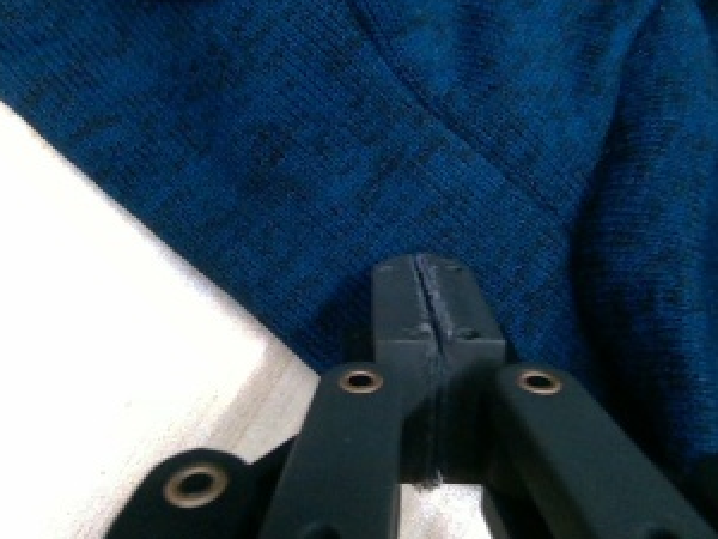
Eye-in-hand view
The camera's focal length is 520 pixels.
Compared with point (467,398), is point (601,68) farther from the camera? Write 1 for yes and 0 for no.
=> 1
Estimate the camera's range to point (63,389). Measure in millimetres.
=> Approx. 108 millimeters.
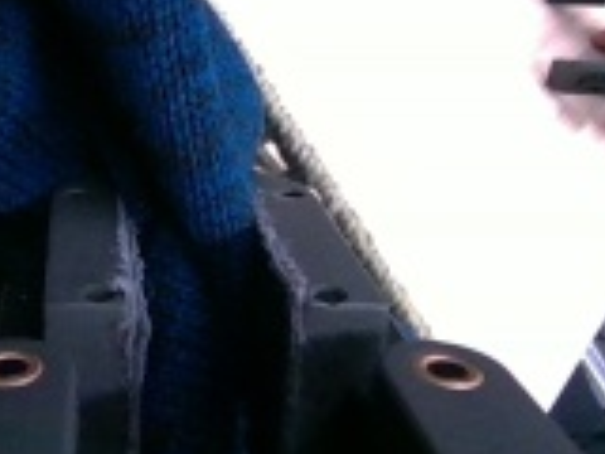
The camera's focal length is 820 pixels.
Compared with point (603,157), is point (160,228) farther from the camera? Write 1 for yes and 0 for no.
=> 0
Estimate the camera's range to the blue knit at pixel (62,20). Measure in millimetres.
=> Approx. 96 millimeters.
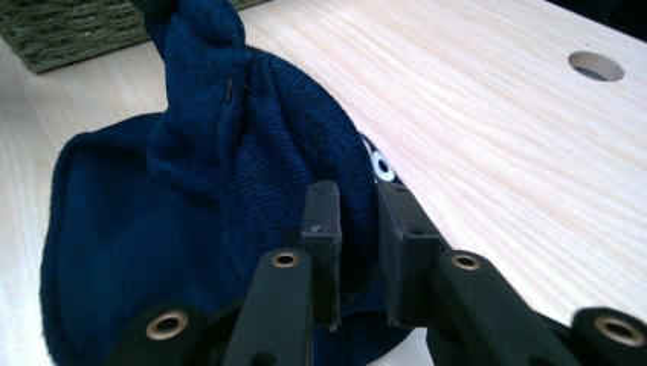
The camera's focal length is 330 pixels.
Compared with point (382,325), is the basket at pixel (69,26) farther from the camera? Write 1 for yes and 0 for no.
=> 1
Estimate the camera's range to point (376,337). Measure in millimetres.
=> Approx. 166 millimeters.
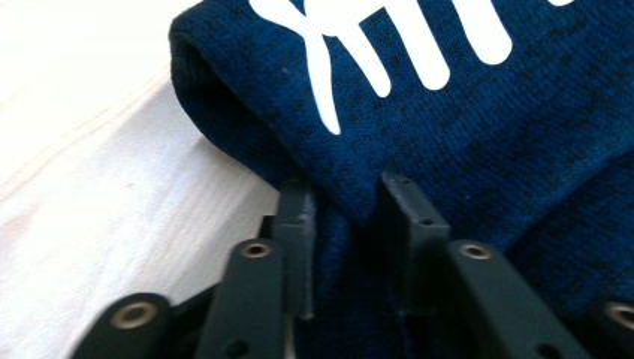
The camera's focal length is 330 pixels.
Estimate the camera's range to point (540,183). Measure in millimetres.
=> Approx. 97 millimeters.
